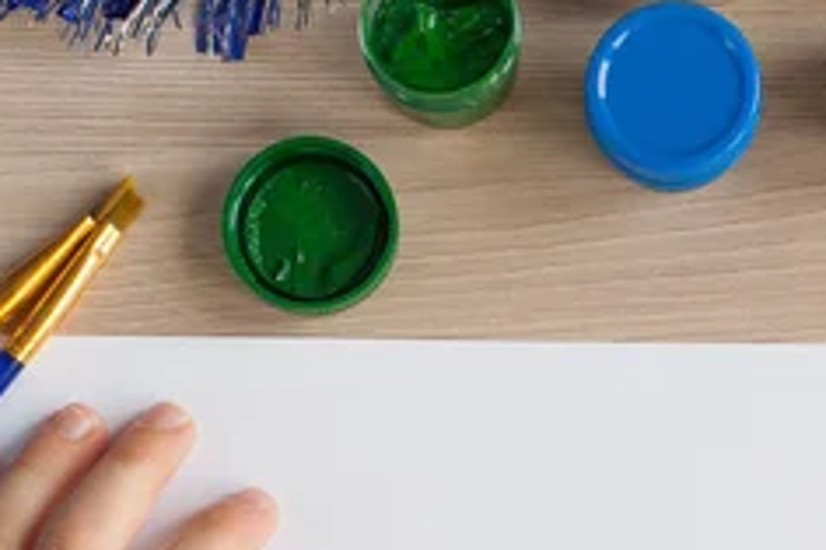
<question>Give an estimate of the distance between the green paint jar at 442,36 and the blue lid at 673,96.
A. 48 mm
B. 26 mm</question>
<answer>A.</answer>
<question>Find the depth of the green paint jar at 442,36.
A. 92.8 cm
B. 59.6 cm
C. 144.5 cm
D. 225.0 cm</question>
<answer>B.</answer>
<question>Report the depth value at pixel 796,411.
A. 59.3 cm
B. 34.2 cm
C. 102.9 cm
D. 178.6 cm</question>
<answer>A.</answer>
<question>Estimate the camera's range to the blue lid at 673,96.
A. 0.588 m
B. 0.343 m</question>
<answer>A.</answer>
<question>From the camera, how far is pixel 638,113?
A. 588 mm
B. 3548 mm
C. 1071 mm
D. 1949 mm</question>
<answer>A.</answer>
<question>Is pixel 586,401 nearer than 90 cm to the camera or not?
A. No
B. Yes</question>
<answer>B.</answer>
